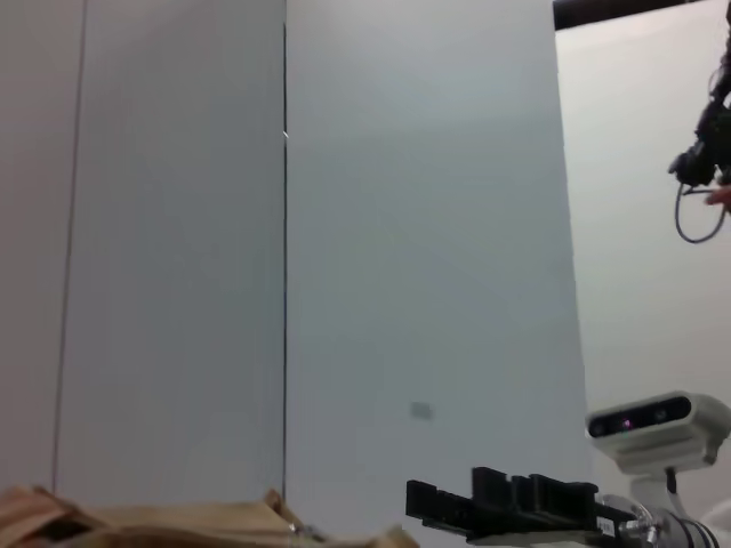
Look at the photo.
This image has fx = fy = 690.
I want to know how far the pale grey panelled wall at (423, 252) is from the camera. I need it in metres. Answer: 0.944 metres
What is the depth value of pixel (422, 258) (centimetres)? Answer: 94.4 centimetres
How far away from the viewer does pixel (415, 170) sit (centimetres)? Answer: 95.9 centimetres
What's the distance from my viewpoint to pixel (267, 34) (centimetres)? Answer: 100.5 centimetres
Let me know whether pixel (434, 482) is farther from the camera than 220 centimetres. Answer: No
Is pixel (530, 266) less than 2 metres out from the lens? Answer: Yes
